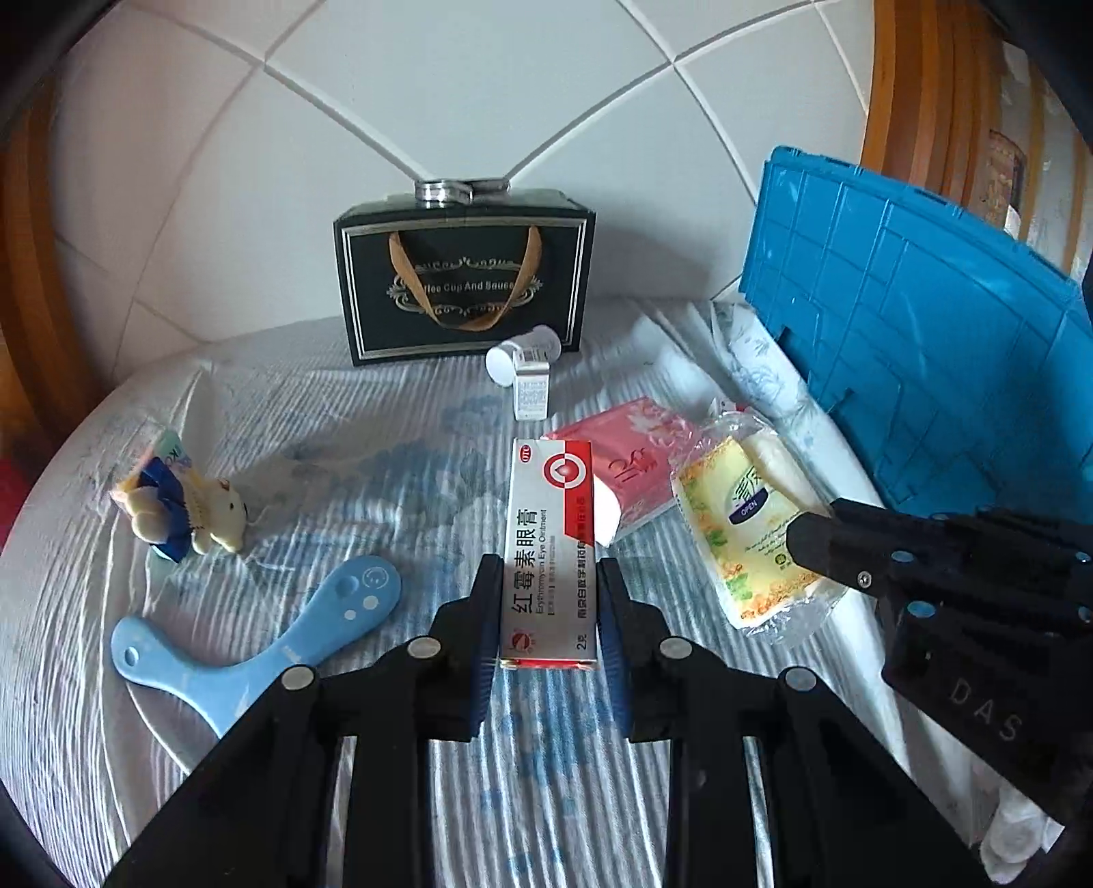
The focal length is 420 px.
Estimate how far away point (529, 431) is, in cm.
35.5
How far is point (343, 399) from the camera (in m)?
0.363
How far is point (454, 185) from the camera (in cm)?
32.7
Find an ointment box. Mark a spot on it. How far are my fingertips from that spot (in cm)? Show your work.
Where the fingertips would meet: at (545, 569), depth ≈ 13.1 cm
Ointment box: at (550, 539), depth ≈ 12.2 cm
Ahead = object depth - fingertip depth = 12.2 - 13.1 = -0.9 cm
Right of the fingertips ≈ 0.2 cm
Down from the fingertips ≈ -1.1 cm
Total distance = √(ahead² + right² + down²) = √((-0.9)² + 0.2² + (-1.1)²) = 1.4 cm
